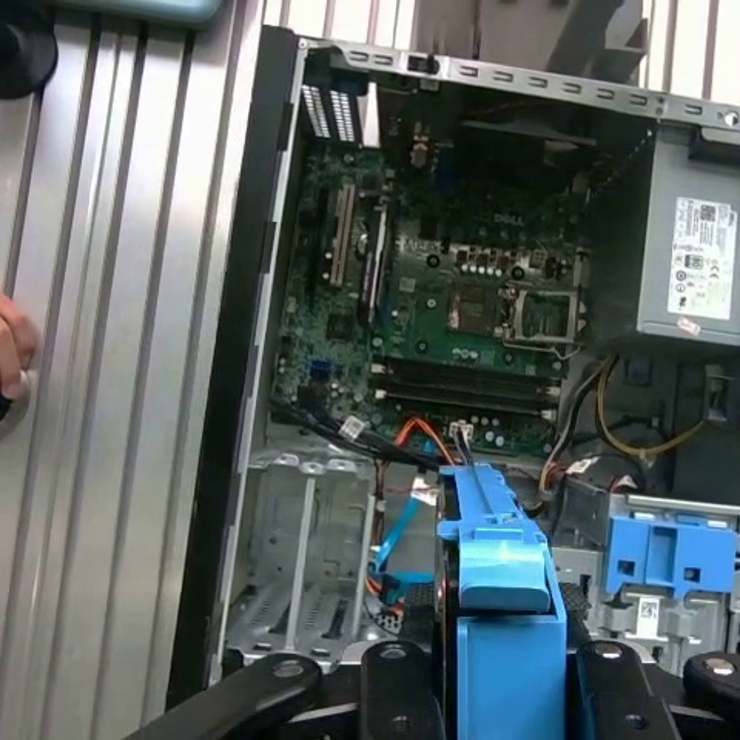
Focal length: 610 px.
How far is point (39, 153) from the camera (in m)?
0.53
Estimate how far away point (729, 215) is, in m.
0.40
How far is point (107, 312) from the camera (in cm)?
52.4
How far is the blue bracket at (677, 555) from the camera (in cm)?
39.2
